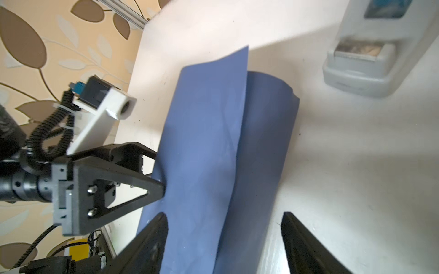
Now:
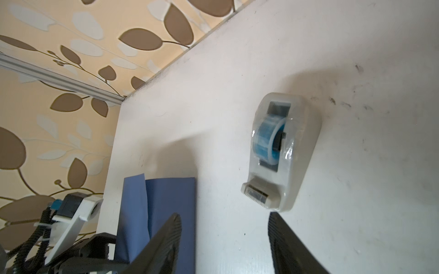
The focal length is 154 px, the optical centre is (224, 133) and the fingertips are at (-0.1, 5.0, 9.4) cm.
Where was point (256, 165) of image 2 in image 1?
[356, 21]
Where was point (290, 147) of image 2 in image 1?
out of view
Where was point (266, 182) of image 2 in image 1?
[375, 40]
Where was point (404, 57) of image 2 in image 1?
out of view
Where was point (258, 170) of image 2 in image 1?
[360, 28]
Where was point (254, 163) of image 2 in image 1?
[352, 19]
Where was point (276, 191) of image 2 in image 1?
[397, 43]
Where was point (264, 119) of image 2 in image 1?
out of view
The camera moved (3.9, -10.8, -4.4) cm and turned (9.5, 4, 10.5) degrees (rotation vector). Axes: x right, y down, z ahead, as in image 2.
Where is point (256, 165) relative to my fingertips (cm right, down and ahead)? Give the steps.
Match in image 1: (356, 21)
Lens distortion: small
Without the rotation = (356, 21) rotated by (-9.5, -4, -10.5) degrees = (310, 43)
Shift in y = 43 − 165 = -122 px
Pixels from centre = 43 − 133 = -90 px
Depth = (focal length × move down − pixels from centre × move ahead) / shift = (154 × (-10.8) − (-90) × (-4.4)) / (-122) = (-1663.2 − 396) / (-122) = -2059.2 / (-122) = 16.9 cm
Right of the camera ≈ 3.5 cm
Down from the camera ≈ 3.3 cm
Offset = (right, down, depth) − fingertips = (3.5, 3.3, 16.9) − (-0.1, 5.0, 9.4) = (3.6, -1.7, 7.5) cm
Would closing now pinch that exact spot? no
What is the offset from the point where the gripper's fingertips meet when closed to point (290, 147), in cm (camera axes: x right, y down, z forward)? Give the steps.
Match in image 1: out of view, so can't triangulate
Depth ≈ 14.4 cm
Right of the camera = (x − centre x) × depth / focal length = (290 − 224) × 14.4 / 154 = 6.2 cm
Down from the camera = (y − centre y) × depth / focal length = (147 − 133) × 14.4 / 154 = 1.3 cm
Offset = (right, down, depth) − fingertips = (6.2, 1.3, 14.4) − (-0.1, 5.0, 9.4) = (6.3, -3.7, 5.0) cm
Would closing now pinch that exact spot? no
